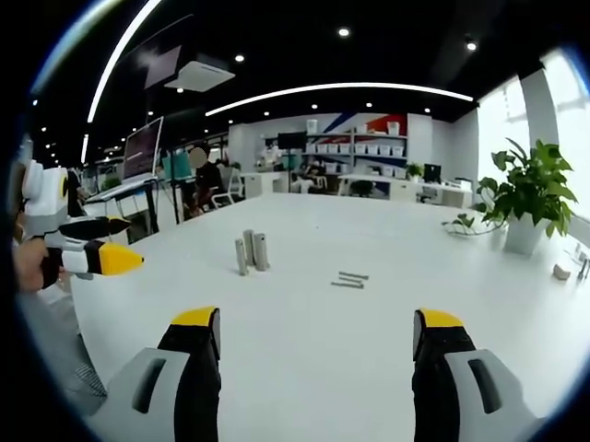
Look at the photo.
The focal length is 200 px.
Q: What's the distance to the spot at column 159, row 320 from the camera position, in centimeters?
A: 18.2 cm
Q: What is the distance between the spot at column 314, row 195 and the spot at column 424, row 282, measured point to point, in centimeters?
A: 91.9 cm
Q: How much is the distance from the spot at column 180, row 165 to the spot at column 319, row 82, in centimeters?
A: 360.9 cm
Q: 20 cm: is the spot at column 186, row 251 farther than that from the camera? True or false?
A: true
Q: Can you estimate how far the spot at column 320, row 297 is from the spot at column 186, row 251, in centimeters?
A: 32.9 cm
